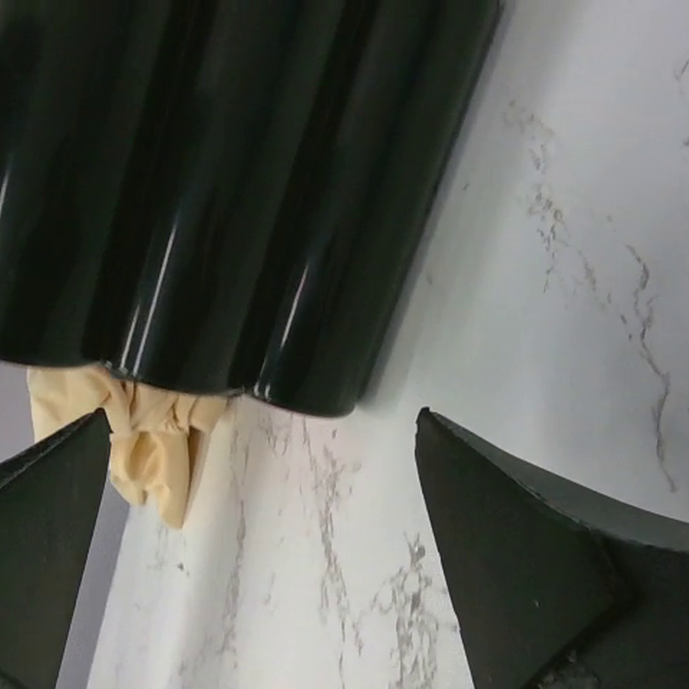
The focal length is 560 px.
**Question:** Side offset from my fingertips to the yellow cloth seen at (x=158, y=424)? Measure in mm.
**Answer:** 73 to the left

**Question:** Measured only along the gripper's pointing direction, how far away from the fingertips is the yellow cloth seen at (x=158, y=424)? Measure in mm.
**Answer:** 129

